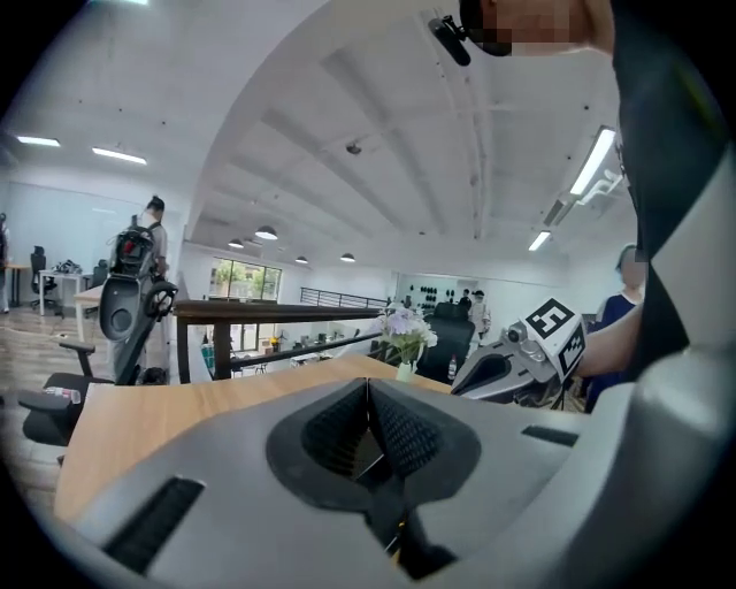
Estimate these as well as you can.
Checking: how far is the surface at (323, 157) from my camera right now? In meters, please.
2.87 m.
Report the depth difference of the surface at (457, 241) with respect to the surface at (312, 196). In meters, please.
0.92 m.
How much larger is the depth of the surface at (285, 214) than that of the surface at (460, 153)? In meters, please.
2.84 m.
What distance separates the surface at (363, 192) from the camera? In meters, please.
3.87 m.
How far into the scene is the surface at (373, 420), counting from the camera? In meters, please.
0.10 m.
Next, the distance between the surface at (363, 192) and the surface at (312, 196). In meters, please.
1.46 m.
